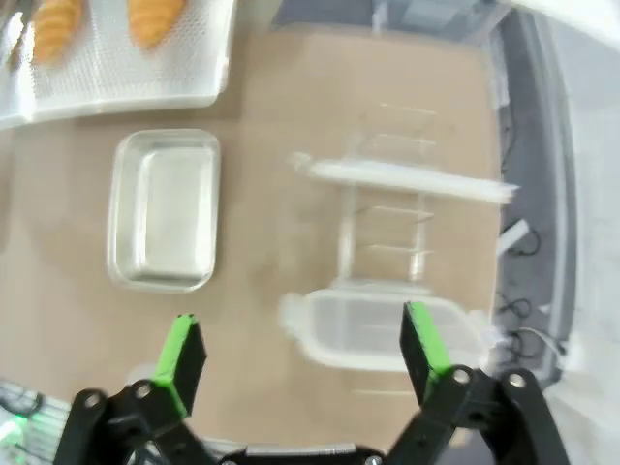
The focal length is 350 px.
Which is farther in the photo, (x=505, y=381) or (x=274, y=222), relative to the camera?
(x=274, y=222)

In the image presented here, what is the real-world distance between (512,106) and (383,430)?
1513mm

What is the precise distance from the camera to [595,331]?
1113mm

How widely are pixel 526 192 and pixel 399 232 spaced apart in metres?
1.264

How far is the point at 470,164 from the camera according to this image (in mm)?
435

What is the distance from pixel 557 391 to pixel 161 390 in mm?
1712

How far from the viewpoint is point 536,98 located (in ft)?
4.448

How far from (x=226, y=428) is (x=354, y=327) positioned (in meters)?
0.257

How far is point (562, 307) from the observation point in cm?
133.7

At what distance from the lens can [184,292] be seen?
42.7 cm

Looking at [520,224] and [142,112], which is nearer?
[142,112]

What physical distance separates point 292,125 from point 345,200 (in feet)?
0.383

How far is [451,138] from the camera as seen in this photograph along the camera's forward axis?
435mm

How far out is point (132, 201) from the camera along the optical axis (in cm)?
41.0

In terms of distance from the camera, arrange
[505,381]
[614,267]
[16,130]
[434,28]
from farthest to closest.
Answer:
[434,28]
[614,267]
[16,130]
[505,381]

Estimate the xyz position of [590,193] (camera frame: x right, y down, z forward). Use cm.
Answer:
(124.1, -19.9, 120.3)

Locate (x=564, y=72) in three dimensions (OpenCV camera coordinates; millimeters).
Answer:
(1262, -826, 1284)

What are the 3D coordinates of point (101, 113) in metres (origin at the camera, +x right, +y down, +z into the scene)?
(-0.305, -0.181, 0.427)

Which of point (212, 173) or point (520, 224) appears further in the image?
point (520, 224)

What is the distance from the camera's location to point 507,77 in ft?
4.427

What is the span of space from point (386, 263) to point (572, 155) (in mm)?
1517

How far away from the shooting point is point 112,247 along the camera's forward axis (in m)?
0.378

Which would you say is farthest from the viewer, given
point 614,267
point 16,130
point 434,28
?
point 434,28
